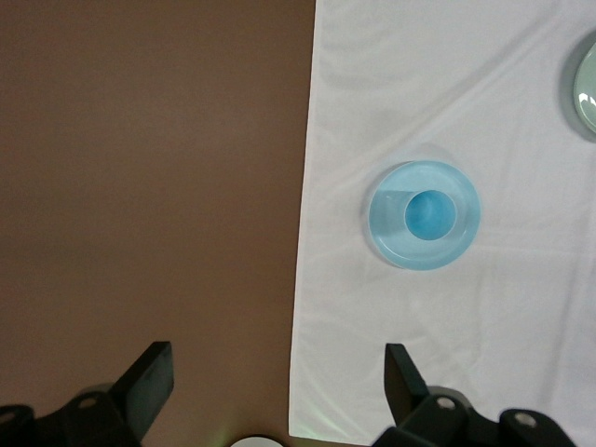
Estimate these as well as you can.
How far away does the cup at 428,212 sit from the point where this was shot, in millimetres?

about 594 millimetres

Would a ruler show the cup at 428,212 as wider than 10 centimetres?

no

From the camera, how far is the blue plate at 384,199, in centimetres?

about 60.1 centimetres

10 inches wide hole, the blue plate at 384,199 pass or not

yes

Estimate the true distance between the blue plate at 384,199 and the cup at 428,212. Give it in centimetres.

about 7.6 centimetres

